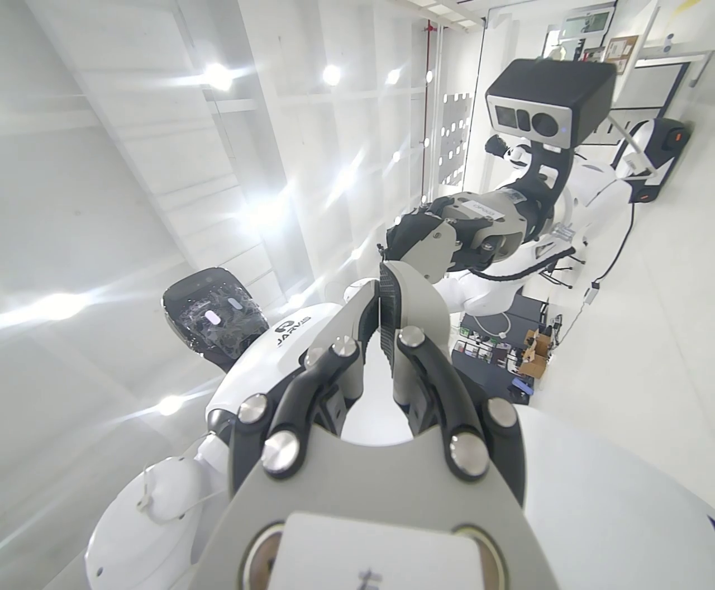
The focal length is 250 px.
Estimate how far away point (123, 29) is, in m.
2.79
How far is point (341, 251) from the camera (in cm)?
576.7
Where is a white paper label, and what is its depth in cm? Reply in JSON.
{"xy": [475, 205], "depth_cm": 22.7}
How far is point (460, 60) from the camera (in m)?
6.09
